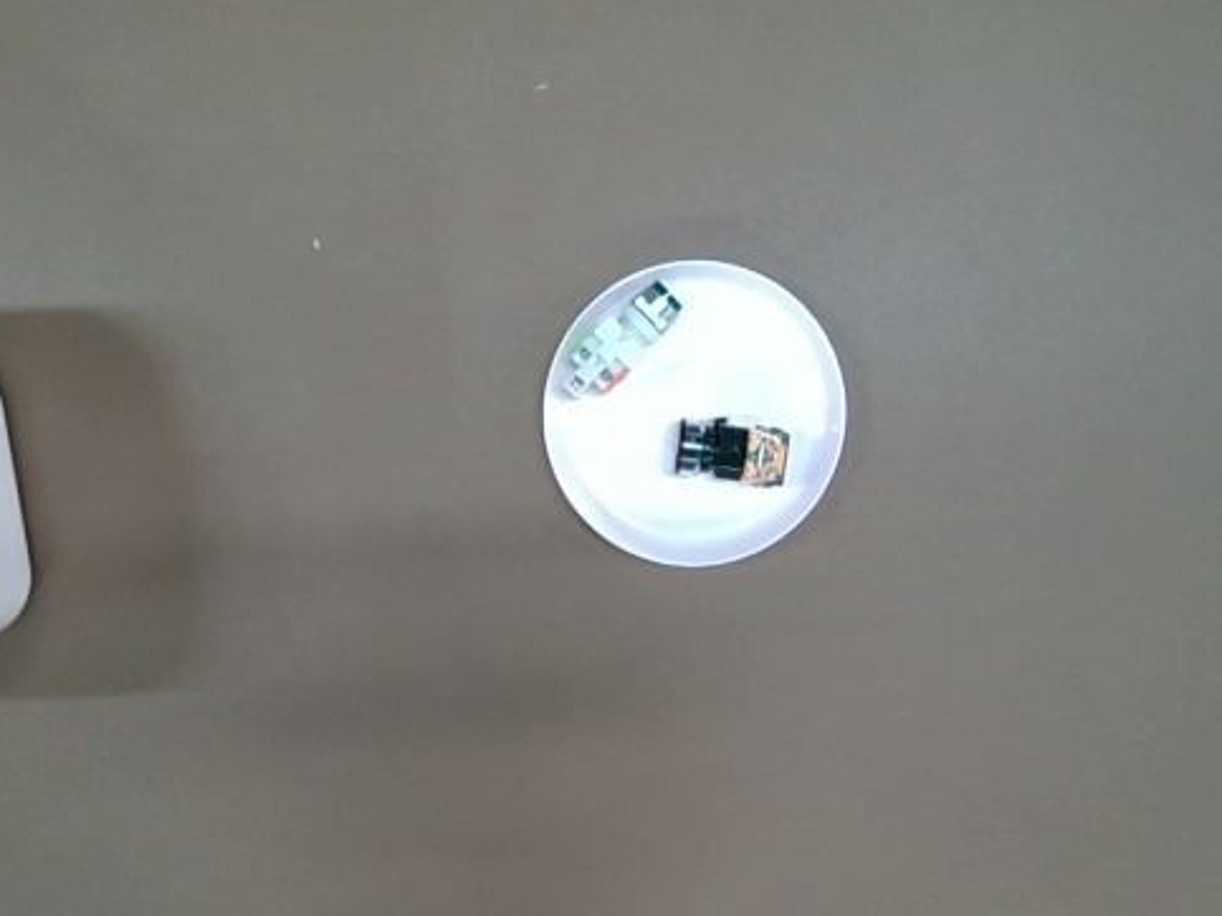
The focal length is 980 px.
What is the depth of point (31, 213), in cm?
61.3
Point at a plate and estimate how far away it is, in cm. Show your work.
Position in the image: (747, 355)
Edges: (694, 261), (694, 565)
Apparent size = 565 - 261 = 304 px
Physical size ≈ 18.4 cm
Distance = focal length × physical size / apparent size = 980 × 18.4 / 304 = 59.3 cm
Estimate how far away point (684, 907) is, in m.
0.68
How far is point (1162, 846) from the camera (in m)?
0.65
